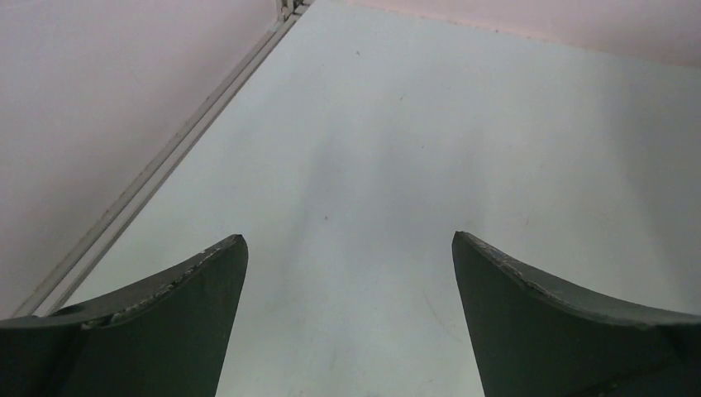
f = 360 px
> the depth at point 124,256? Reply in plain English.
25.9cm.
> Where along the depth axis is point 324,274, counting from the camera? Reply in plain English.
Roughly 25.5cm from the viewpoint.
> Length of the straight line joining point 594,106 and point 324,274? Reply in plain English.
My estimate is 33.8cm.
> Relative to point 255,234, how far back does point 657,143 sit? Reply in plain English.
7.1cm.
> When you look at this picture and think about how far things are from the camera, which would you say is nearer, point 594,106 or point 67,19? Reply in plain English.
Point 67,19 is the nearer one.
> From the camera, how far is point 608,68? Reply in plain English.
That's 41.8cm.
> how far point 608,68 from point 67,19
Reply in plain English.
~52.9cm
